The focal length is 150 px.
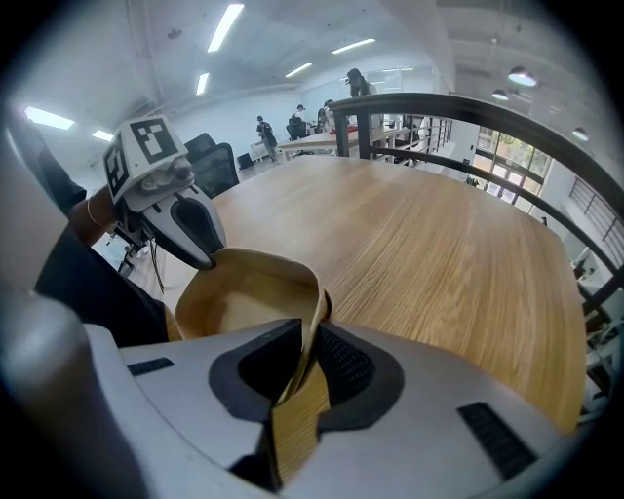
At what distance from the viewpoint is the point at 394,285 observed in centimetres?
17.4

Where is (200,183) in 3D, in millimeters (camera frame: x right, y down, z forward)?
(-816, -476, 908)

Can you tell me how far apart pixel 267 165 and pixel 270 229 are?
5.016 metres

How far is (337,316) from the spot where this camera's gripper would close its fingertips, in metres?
0.077

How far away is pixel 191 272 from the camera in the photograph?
10.62 inches

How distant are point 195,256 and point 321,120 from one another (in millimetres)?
4953

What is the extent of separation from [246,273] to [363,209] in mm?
260

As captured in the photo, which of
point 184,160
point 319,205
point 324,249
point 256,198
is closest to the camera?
point 184,160

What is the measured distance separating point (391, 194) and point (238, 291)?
0.379 meters

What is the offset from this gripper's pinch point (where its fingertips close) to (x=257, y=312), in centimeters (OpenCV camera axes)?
(-5.1, 2.1, 4.7)

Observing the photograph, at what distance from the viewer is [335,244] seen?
9.73 inches

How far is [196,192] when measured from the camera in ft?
0.572

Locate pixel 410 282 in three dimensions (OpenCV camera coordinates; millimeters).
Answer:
(135, 47, 171)

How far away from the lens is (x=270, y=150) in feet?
14.633

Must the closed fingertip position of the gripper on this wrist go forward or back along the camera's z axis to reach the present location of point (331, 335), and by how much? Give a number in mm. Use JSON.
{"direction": "back", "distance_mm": 22}

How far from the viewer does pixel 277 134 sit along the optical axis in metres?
4.705

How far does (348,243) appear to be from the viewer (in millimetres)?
243

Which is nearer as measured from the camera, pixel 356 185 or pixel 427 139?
pixel 356 185

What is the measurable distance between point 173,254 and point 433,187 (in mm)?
556

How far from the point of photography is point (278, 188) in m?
0.490

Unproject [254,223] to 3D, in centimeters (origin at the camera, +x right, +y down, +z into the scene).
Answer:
(-13.5, -5.8, 35.2)

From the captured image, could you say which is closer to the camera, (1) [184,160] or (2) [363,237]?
(1) [184,160]

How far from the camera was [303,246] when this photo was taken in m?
0.260

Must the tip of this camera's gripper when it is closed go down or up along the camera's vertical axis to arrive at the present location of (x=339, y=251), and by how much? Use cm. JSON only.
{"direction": "up", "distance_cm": 4.5}

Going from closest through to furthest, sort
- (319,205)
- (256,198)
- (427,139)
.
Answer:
(319,205) < (256,198) < (427,139)

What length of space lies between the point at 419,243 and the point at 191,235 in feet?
1.076

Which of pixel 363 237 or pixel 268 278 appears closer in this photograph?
pixel 268 278
